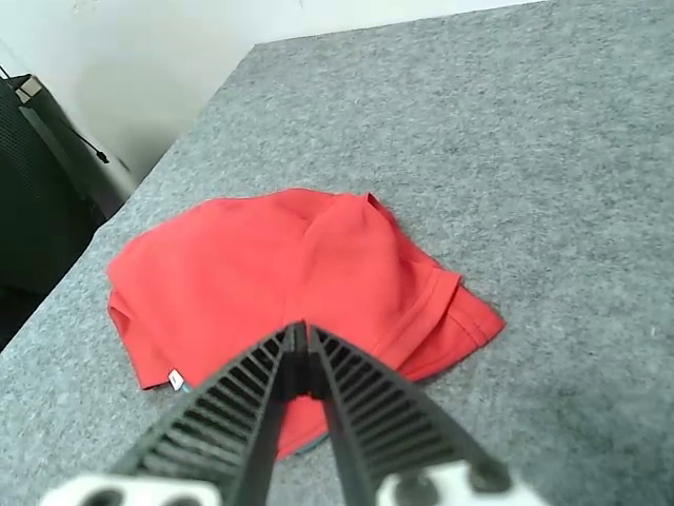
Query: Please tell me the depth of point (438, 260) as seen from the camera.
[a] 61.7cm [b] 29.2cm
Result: b
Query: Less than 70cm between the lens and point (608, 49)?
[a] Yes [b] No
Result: a
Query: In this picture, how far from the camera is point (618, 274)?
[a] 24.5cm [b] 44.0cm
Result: a
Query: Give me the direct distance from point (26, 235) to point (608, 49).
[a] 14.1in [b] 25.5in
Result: b
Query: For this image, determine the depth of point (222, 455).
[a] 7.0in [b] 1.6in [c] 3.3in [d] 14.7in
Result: c
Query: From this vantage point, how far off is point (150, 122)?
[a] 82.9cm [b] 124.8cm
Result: a
